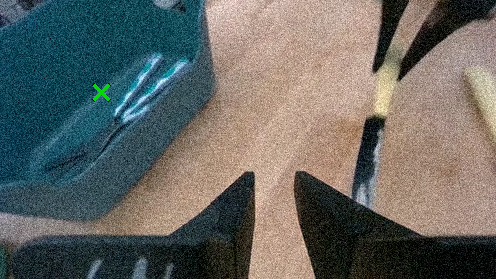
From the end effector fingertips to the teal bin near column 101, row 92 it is 0.343 metres.
